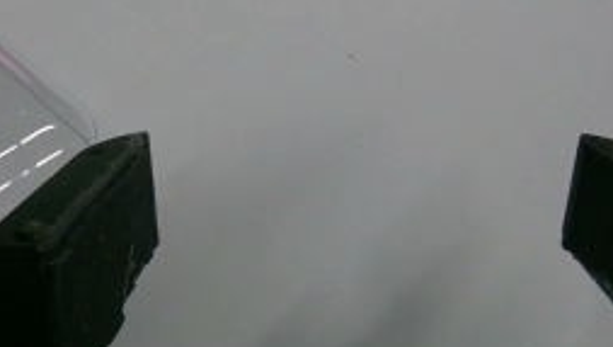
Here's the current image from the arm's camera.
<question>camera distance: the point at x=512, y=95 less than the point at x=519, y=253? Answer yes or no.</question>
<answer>No</answer>
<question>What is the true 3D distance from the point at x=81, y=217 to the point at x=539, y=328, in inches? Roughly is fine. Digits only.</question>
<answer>5</answer>
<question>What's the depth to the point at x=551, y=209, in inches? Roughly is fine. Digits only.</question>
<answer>7</answer>
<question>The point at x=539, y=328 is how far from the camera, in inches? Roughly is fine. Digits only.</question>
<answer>6</answer>
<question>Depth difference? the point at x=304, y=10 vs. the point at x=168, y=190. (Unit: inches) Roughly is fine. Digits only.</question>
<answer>2</answer>
